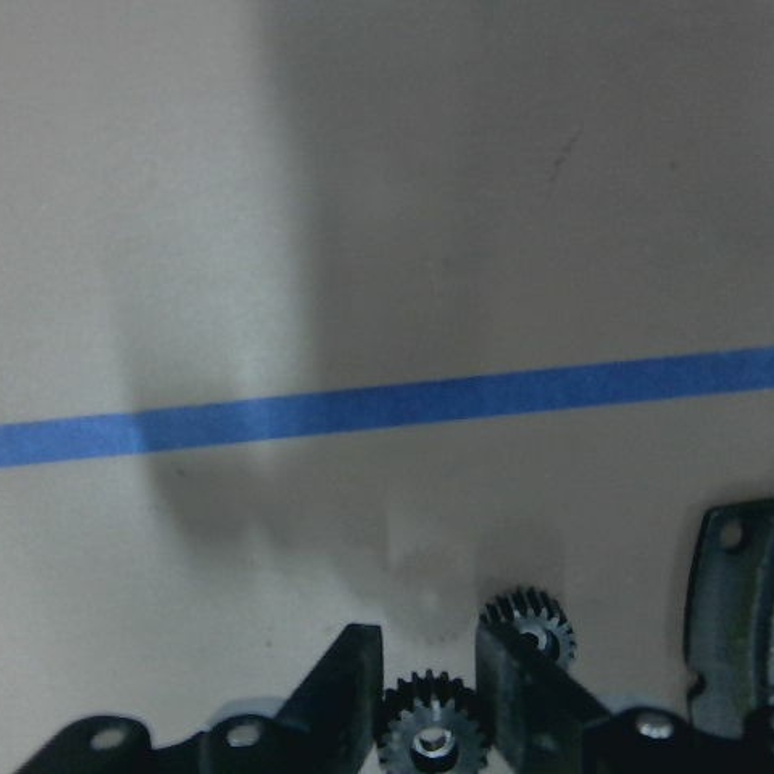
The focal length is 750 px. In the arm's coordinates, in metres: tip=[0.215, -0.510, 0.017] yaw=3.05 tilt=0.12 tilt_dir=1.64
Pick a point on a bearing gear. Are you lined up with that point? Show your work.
Bearing gear: at (431, 732)
Where the gripper would land: (426, 657)
Offset right in the picture ≈ -0.002 m
Offset up in the picture ≈ -0.003 m
Picture right, in the arm's axes = (cos(yaw), sin(yaw)) = (cos(3.05), sin(3.05)) = (-0.996, 0.091)
Picture up, in the arm's axes = (-sin(yaw), cos(yaw)) = (-0.091, -0.996)
Move = offset right × picture right + offset up × picture up = -0.002 × (-0.996, 0.091) + (-0.003) × (-0.091, -0.996) = (0.002, 0.003) m
New position = tip + move = (0.215, -0.510) + (0.002, 0.003) = (0.217, -0.507) m
Distance to move = √(0.002² + 0.003²) = 0.004 m
Lined up (within 0.02 m)? 0.004 < 0.02, so yes
